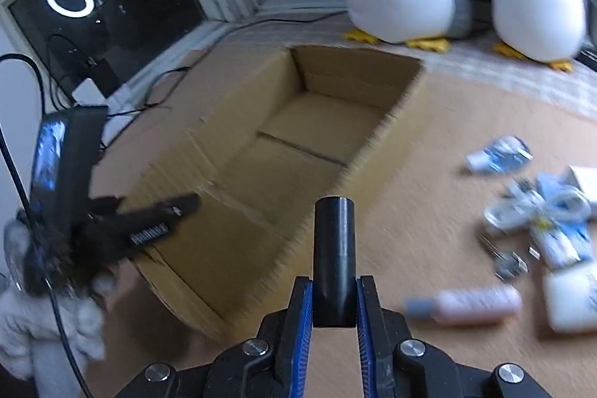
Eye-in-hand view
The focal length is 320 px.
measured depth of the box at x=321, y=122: 12.6 inches.
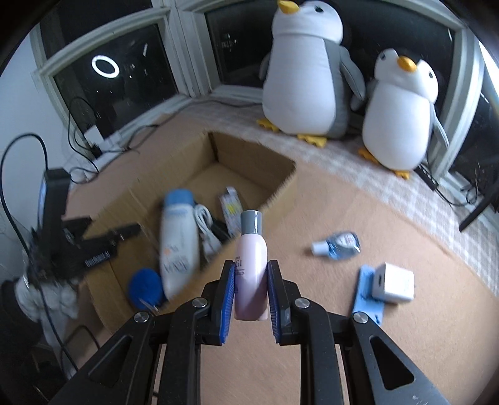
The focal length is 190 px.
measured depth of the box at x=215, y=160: 12.3 inches.
